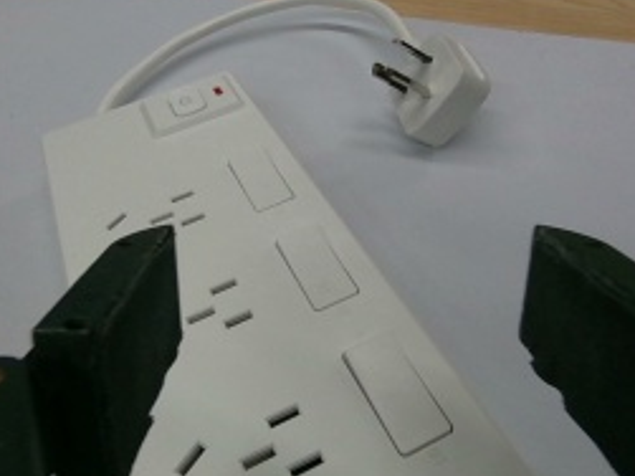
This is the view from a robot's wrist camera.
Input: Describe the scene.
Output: A white power strip with several sockets and switches lies on a pale surface. Its white cord curves around behind it to a plug with metal prongs. Two dark gripper fingers are visible at the left and right edges, and a strip of wood-coloured surface shows at the top.
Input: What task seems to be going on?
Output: Handling a power strip
Input: Judging by depth only, is the plug at pixel (438, 94) nearer to the viewer than point (132, 282)? (Y/N)
Output: N
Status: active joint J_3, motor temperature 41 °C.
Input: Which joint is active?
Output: The active joint is J_3.
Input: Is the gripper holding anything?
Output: No, the gripper's dark fingers are open and don't appear to be holding anything.
